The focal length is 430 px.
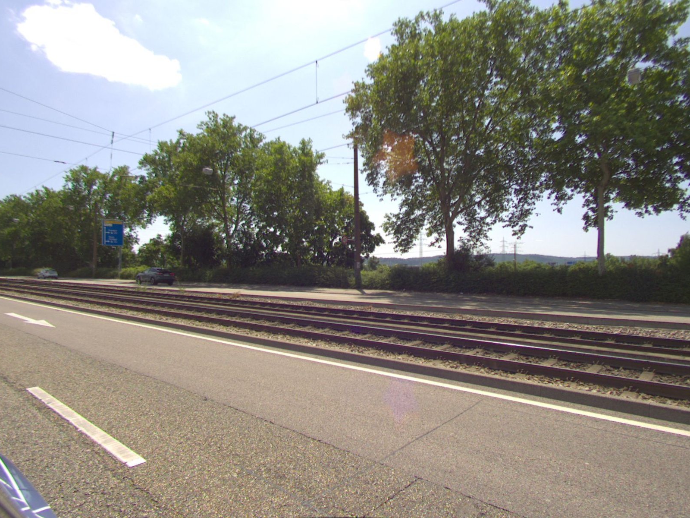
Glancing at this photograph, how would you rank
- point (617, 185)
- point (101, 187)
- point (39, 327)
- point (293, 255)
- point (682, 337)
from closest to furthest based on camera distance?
point (682, 337) < point (39, 327) < point (617, 185) < point (293, 255) < point (101, 187)

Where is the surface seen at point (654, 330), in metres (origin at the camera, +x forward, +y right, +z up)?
(9.78, 7.06, -1.58)

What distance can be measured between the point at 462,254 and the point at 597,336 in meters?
18.1

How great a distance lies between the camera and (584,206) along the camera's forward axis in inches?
1047

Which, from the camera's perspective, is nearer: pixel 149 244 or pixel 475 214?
pixel 475 214

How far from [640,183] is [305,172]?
2428cm

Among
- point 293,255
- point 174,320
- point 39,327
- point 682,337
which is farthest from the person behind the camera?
point 293,255

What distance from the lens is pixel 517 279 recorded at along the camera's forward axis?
2474 centimetres

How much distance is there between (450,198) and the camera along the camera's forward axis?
30324 millimetres

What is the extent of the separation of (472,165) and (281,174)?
16828 mm

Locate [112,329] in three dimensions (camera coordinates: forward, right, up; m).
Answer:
(10.35, -5.56, -1.64)

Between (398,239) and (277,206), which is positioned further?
(277,206)

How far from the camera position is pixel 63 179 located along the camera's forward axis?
6474 centimetres

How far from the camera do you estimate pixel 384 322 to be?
38.4 feet

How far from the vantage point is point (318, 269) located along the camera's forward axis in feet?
119

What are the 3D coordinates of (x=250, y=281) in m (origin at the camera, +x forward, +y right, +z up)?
(39.71, -8.70, -2.01)

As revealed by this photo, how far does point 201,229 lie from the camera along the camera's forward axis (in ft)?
181

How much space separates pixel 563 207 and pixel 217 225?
116 feet

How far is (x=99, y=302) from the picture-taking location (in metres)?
20.1

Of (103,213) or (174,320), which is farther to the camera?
(103,213)

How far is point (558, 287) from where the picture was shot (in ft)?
75.7

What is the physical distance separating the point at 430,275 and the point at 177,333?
21.0 m

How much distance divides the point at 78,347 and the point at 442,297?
19.9 metres
